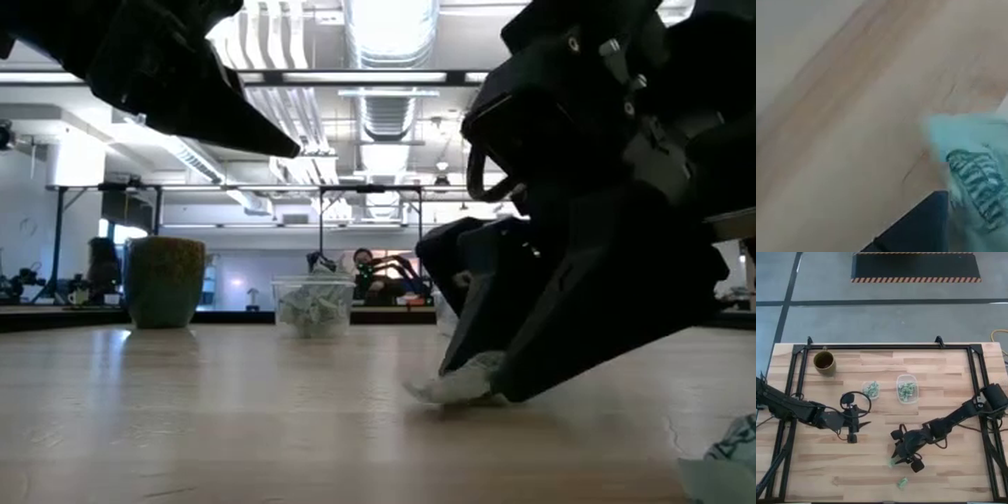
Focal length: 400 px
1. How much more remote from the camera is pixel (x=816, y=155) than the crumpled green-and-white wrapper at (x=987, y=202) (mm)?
31 millimeters
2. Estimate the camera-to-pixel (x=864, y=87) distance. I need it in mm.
146 millimeters
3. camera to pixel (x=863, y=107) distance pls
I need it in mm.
141 millimeters
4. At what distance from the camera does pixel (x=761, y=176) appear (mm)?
135 millimeters
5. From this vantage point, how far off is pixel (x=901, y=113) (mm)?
135 millimeters
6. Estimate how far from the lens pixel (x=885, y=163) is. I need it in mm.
126 millimeters
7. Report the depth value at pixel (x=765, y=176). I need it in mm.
135 millimeters
